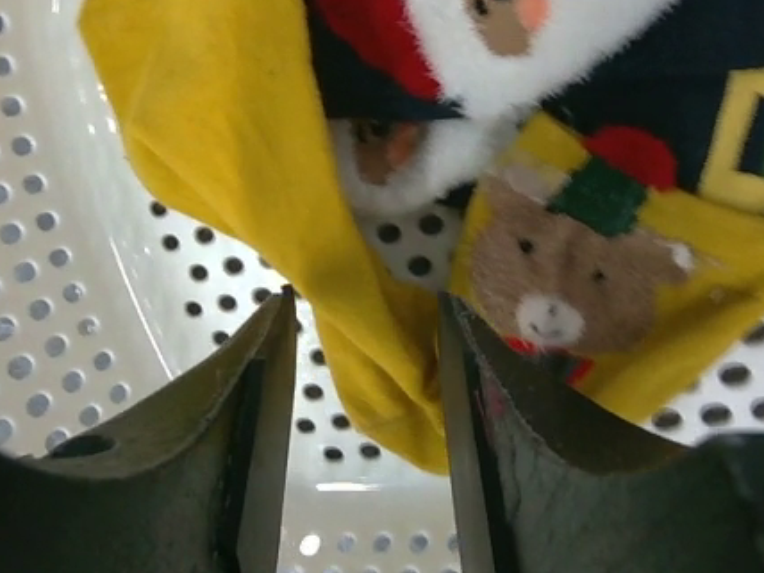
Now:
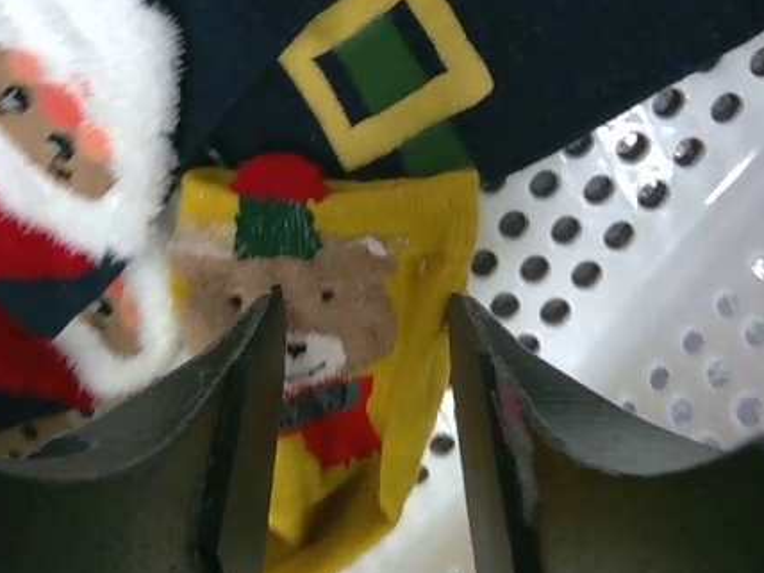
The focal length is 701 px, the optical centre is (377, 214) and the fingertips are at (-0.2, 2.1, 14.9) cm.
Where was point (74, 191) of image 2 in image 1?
[476, 29]
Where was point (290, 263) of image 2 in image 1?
[587, 232]
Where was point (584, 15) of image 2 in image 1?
out of view
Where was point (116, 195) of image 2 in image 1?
[512, 65]
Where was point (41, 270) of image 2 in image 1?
[387, 64]
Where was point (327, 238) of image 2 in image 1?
[640, 226]
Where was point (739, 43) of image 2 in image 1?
out of view
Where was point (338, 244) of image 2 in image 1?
[646, 236]
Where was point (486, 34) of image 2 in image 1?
out of view
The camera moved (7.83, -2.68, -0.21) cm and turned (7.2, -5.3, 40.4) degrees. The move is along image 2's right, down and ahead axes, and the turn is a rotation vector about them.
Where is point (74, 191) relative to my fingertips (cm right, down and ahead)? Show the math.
Match in image 1: (476, 29)
Lens distortion: small
Corrected for the turn = (476, 29) rotated by (-7.2, 5.3, -40.4) degrees = (422, 72)
Disparity in x = 422 - 74 = 348 px
Pixels from centre = 422 - 377 = 45 px
Depth = (focal length · move right - pixels from centre · move ahead) / disparity = (701 · 7.83 - 45 · (-0.21)) / 348 = (5488.83 - (-9.45)) / 348 = 5498.28 / 348 = 15.8 cm
Right of the camera = (x - centre x) · depth / focal length = (74 - 377) · 15.8 / 701 = -6.8 cm
Down from the camera = (y - centre y) · depth / focal length = (191 - 214) · 15.8 / 701 = -0.5 cm
Offset = (right, down, depth) - fingertips = (-6.8, -0.5, 15.8) - (-0.2, 2.1, 14.9) = (-6.6, -2.6, 0.9) cm
Would the fingertips close on that exact spot? no
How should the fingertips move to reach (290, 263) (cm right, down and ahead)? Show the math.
Match in image 1: (587, 232)
Lens distortion: small
Corrected for the turn = (587, 232) rotated by (-7.2, 5.3, -40.4) degrees = (644, 148)
Disparity in x = 644 - 290 = 354 px
Pixels from centre = 644 - 377 = 267 px
Depth = (focal length · move right - pixels from centre · move ahead) / disparity = (701 · 7.83 - 267 · (-0.21)) / 354 = (5488.83 - (-56.07)) / 354 = 5544.9 / 354 = 15.7 cm
Right of the camera = (x - centre x) · depth / focal length = (290 - 377) · 15.7 / 701 = -1.9 cm
Down from the camera = (y - centre y) · depth / focal length = (263 - 214) · 15.7 / 701 = 1.1 cm
Offset = (right, down, depth) - fingertips = (-1.9, 1.1, 15.7) - (-0.2, 2.1, 14.9) = (-1.7, -1.0, 0.8) cm
Would the fingertips close on that exact spot? maybe
